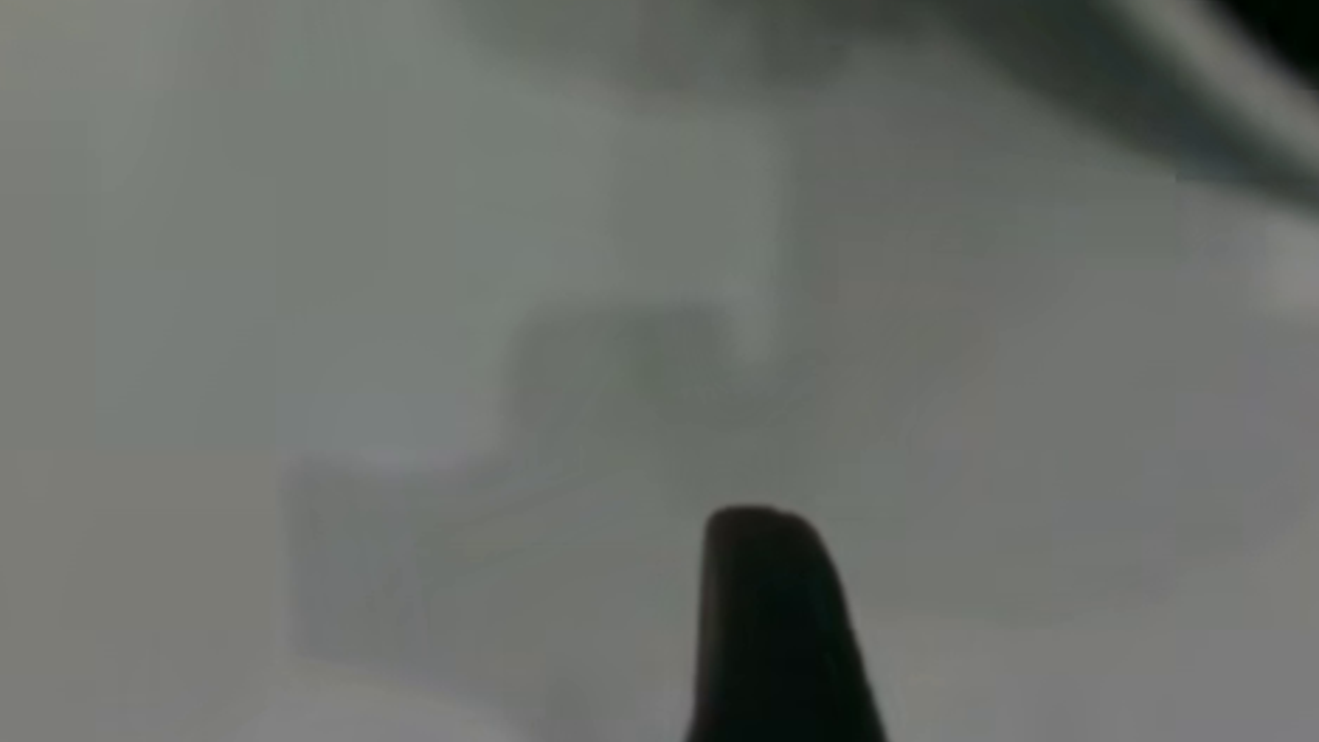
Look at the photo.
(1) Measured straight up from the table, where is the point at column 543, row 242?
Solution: 0.0 centimetres
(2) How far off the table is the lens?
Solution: 20.9 centimetres
